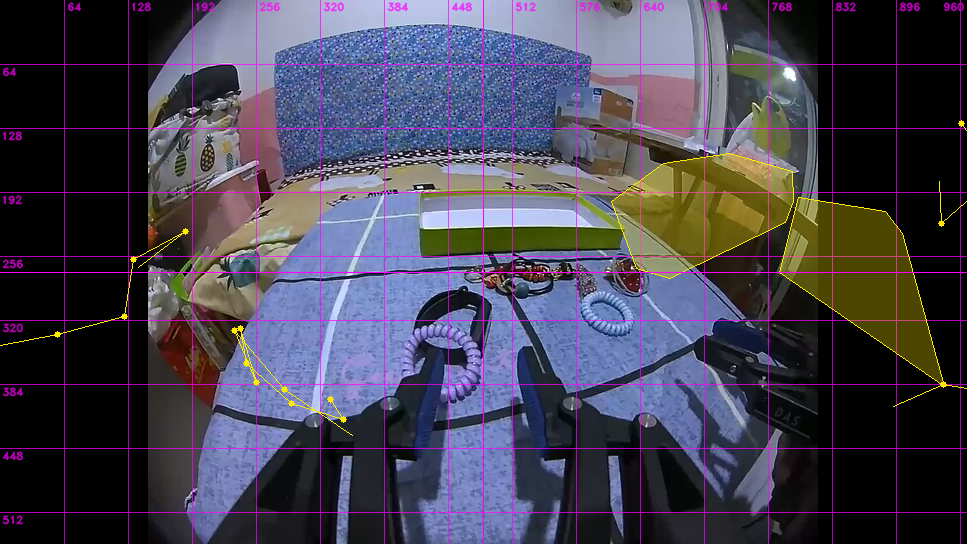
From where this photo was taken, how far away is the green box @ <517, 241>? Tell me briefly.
29.1 cm from the camera.

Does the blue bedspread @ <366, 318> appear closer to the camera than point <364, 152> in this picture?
yes

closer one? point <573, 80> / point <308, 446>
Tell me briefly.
The closer one is point <308, 446>.

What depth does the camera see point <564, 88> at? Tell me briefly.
Somewhere near 114.2 cm.

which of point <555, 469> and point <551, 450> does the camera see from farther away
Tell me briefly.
That's point <555, 469>.

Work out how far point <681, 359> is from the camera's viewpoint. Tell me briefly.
Looks like 16.7 cm.

